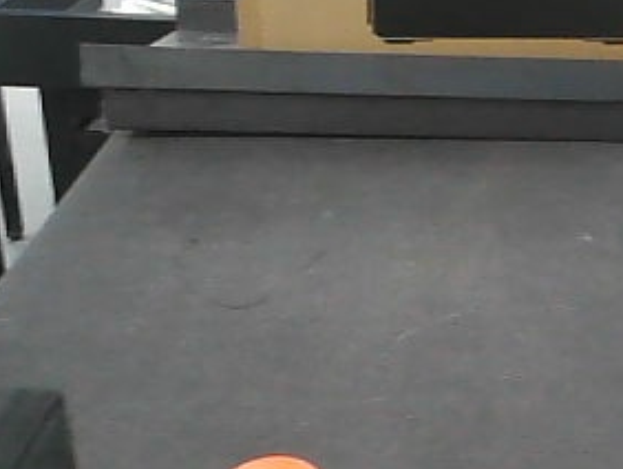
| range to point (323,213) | 83.6 cm. |
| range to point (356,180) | 88.1 cm. |
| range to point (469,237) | 79.5 cm. |
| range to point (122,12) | 132.3 cm. |
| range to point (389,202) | 84.4 cm. |
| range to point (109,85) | 94.3 cm. |
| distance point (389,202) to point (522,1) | 21.3 cm. |
